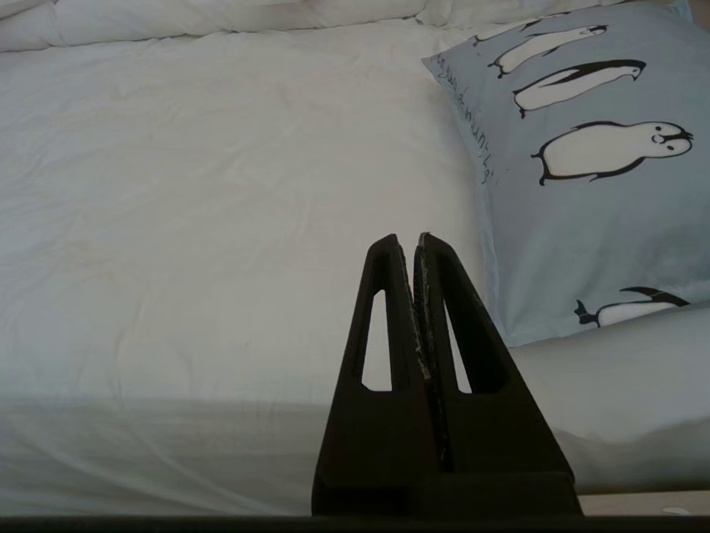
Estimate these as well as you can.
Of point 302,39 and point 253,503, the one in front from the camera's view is point 253,503.
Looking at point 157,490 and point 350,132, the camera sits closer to point 157,490.
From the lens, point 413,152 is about 66cm away.
